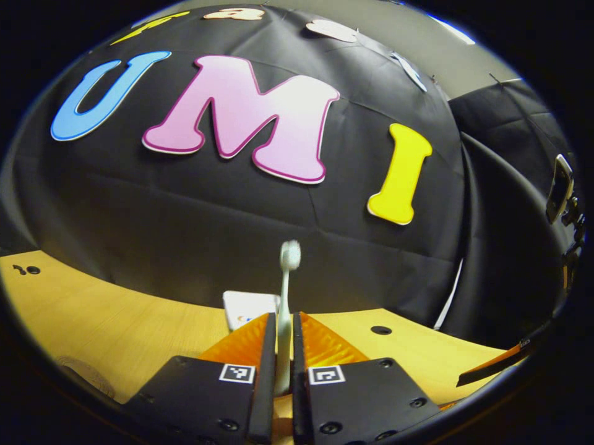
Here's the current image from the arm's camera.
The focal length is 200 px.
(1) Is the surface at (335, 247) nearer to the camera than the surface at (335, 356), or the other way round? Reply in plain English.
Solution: Should be the surface at (335, 356).
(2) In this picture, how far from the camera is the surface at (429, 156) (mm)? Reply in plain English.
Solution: 505 millimeters or so.
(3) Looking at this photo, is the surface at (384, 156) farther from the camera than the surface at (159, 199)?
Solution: yes
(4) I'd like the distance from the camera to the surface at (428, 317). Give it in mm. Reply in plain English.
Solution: 589 millimeters or so.
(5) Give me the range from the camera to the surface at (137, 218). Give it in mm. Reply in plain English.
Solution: Around 281 millimeters.
